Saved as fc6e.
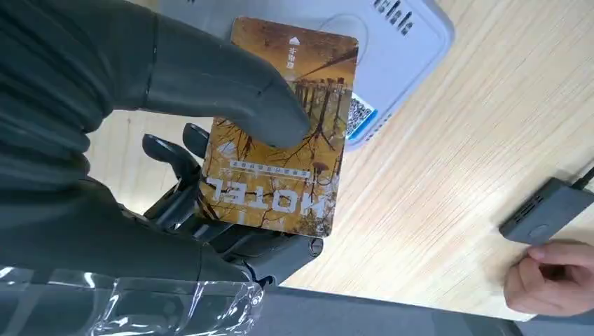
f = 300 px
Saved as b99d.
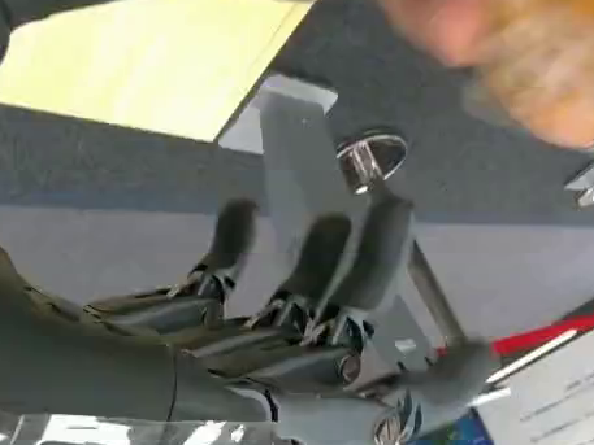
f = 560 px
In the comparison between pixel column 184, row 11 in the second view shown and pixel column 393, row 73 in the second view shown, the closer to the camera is pixel column 184, row 11 in the second view shown.
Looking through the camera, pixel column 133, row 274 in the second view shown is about 2325 millimeters away.
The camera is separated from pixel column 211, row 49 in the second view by 531 millimeters.
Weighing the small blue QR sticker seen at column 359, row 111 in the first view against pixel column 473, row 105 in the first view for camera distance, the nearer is the small blue QR sticker seen at column 359, row 111 in the first view.
